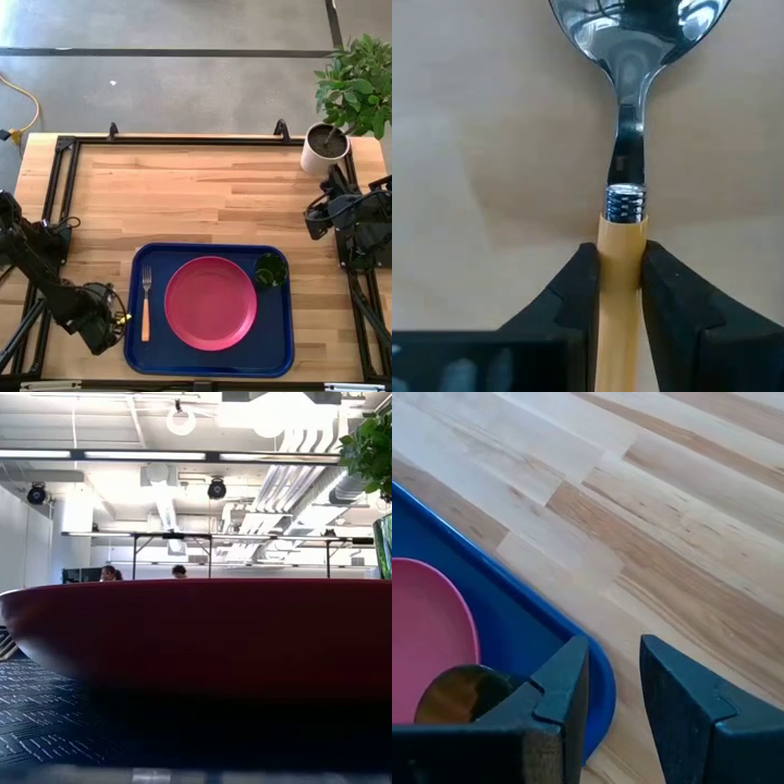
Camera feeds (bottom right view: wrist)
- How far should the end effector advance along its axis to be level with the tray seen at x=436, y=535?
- 33.7 cm
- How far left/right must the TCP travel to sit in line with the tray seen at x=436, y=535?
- Left 19.2 cm
